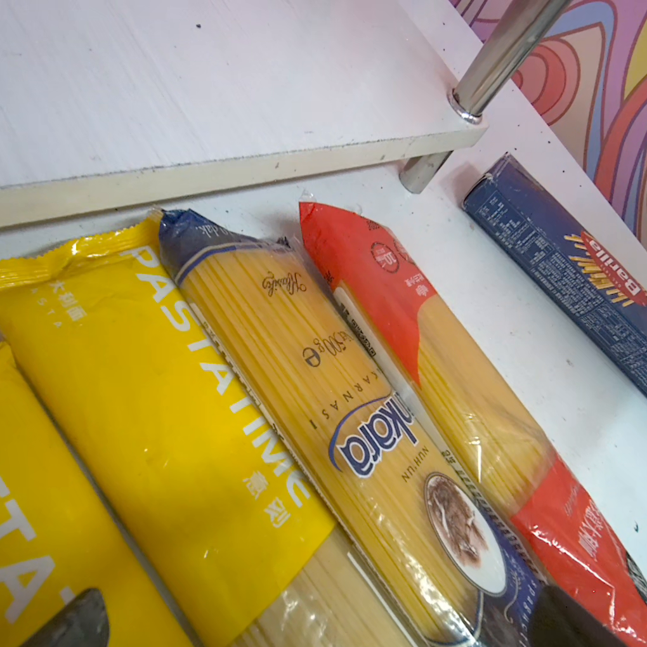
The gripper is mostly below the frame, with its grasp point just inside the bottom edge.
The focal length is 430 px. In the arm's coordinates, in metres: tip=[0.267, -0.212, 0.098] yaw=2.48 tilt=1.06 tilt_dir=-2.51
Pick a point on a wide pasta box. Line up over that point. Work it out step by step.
Wide pasta box: at (576, 271)
Spot straight below the gripper: (229, 627)
Offset right in the picture ≈ 0.269 m
Offset up in the picture ≈ 0.242 m
Picture right, in the arm's axes = (cos(yaw), sin(yaw)) = (cos(2.48), sin(2.48)) = (-0.789, 0.614)
Picture up, in the arm's axes = (-sin(yaw), cos(yaw)) = (-0.614, -0.789)
Move = offset right × picture right + offset up × picture up = 0.269 × (-0.789, 0.614) + 0.242 × (-0.614, -0.789) = (-0.361, -0.026) m
Goal = tip + move = (0.267, -0.212) + (-0.361, -0.026) = (-0.094, -0.238) m
Distance to move = √((-0.361)² + (-0.026)²) = 0.362 m
Lined up to begin with (within 0.02 m)? 0.362 ≥ 0.02, so no
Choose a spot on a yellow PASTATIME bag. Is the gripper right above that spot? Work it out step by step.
Yellow PASTATIME bag: at (217, 503)
Spot straight below the gripper: (229, 627)
Offset right in the picture ≈ -0.010 m
Offset up in the picture ≈ 0.037 m
Picture right, in the arm's axes = (cos(yaw), sin(yaw)) = (cos(2.48), sin(2.48)) = (-0.789, 0.614)
Picture up, in the arm's axes = (-sin(yaw), cos(yaw)) = (-0.614, -0.789)
Move = offset right × picture right + offset up × picture up = -0.010 × (-0.789, 0.614) + 0.037 × (-0.614, -0.789) = (-0.015, -0.035) m
Goal = tip + move = (0.267, -0.212) + (-0.015, -0.035) = (0.252, -0.247) m
Distance to move = √((-0.015)² + (-0.035)²) = 0.038 m
Lined up (within 0.02 m)? 0.038 ≥ 0.02, so no
